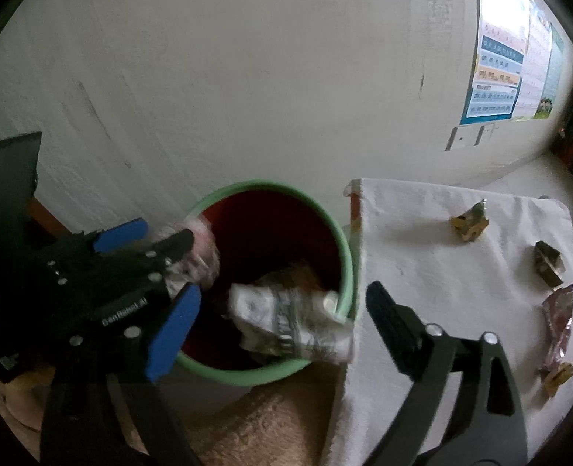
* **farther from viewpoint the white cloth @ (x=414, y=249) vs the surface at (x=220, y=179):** The surface at (x=220, y=179)
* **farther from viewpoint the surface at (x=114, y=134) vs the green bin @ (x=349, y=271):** The surface at (x=114, y=134)
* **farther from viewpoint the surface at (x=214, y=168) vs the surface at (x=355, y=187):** The surface at (x=214, y=168)
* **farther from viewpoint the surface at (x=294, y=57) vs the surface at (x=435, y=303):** The surface at (x=294, y=57)
